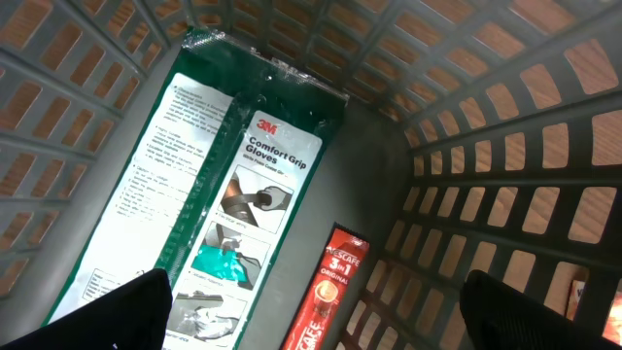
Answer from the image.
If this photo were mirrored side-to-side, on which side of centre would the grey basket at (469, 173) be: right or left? left
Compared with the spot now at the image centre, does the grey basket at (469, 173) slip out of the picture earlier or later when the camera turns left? earlier
